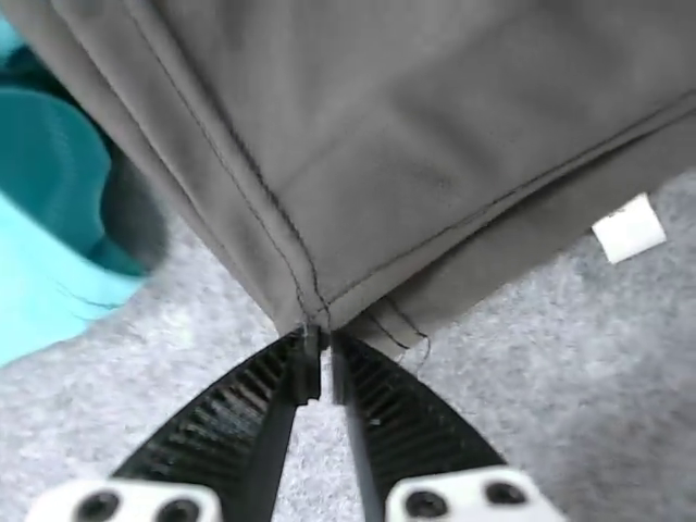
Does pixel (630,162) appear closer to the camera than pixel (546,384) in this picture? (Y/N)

Y

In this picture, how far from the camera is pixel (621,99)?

About 11.6 centimetres from the camera.

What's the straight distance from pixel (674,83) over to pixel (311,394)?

Best guess: 11.0 centimetres.

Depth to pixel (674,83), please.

Looks like 11.3 centimetres.

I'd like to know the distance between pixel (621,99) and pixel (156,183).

About 11.6 centimetres, straight-line.

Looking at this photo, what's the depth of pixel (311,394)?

It's 11.7 centimetres away.

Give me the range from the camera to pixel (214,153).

Depth: 13.1 centimetres.

